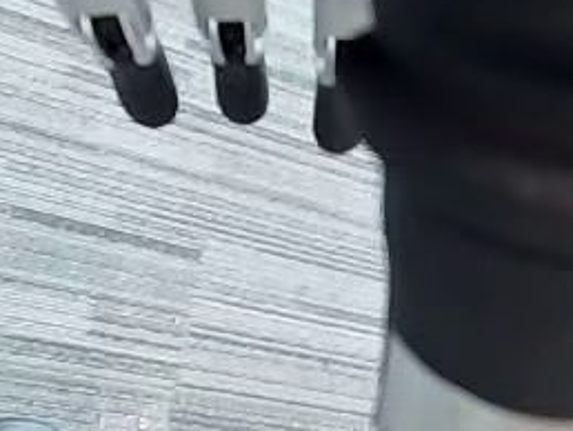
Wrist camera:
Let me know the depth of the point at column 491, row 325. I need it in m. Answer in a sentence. The range from the camera to the point at column 491, row 325 is 0.079 m.
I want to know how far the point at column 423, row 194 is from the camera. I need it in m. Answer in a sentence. In camera coordinates, the point at column 423, row 194 has a depth of 0.064 m.
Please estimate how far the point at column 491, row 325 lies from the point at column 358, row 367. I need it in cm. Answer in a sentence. The real-world distance between the point at column 491, row 325 and the point at column 358, row 367 is approximately 59.4 cm.
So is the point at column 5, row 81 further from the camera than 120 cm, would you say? No.
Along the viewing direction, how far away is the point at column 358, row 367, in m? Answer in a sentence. The point at column 358, row 367 is at a depth of 0.654 m.
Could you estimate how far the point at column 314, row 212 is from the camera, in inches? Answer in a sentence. Looking through the camera, the point at column 314, row 212 is about 26.8 in away.
